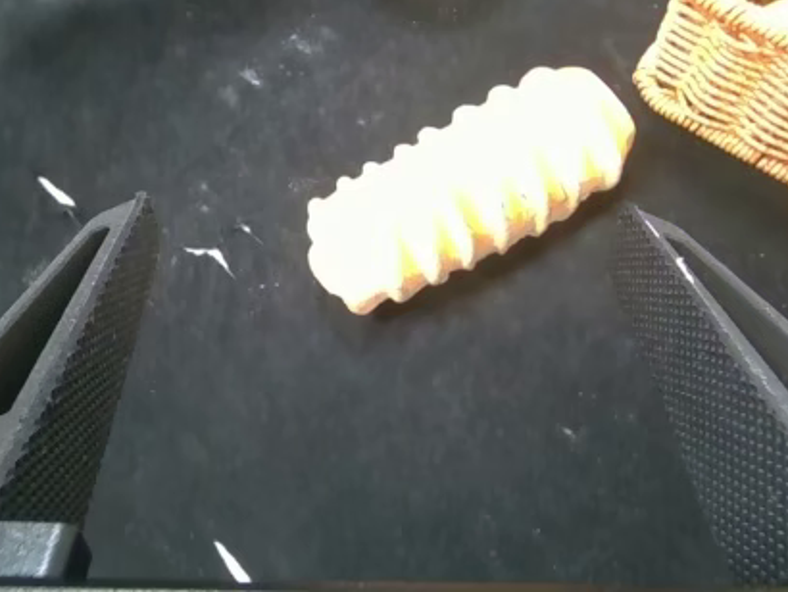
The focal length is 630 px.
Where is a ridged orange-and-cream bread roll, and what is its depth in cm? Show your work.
Position in the image: (496, 175)
Endpoints: (317, 279), (618, 100)
Size in pixels = sqrt((618 - 317)**2 + (279 - 100)**2) = 350 px
True size ~ 14.5 cm
Distance = focal length * true size / size in pixels = 630 * 14.5 / 350 = 26.1 cm
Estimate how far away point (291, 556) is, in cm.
23.3
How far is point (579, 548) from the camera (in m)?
0.216
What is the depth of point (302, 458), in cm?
24.8
